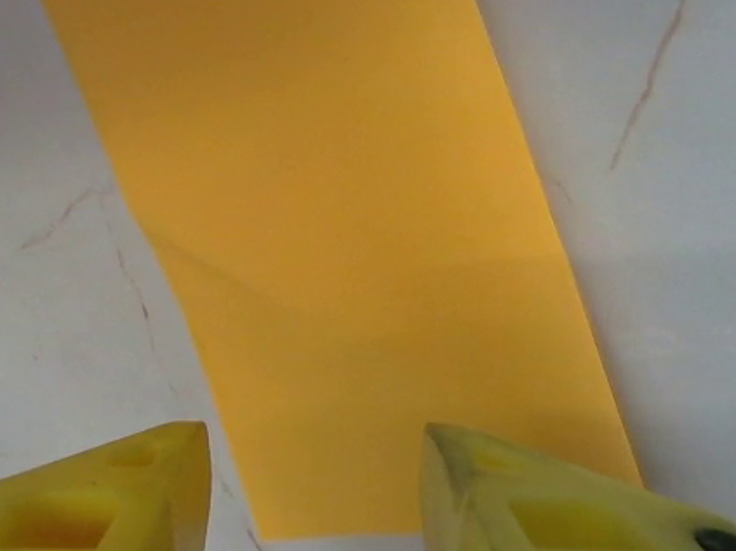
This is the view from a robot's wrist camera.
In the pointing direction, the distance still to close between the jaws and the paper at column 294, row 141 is 72 mm.
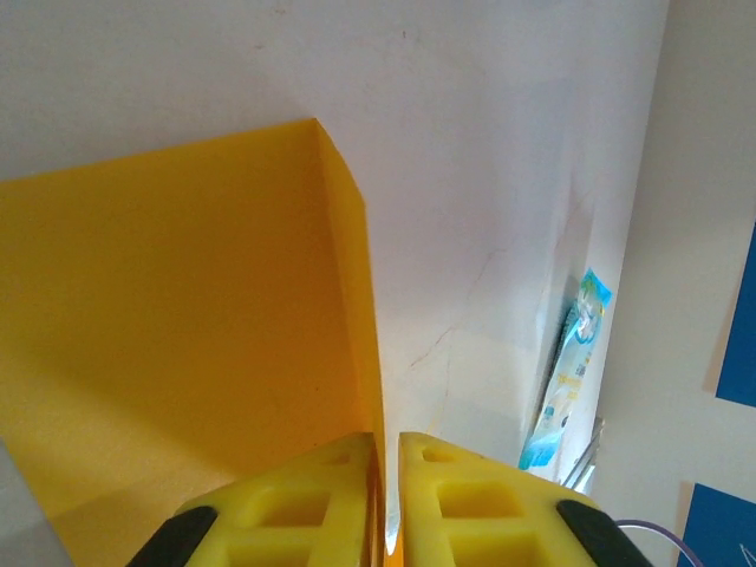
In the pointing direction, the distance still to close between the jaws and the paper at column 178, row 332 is 26 mm.
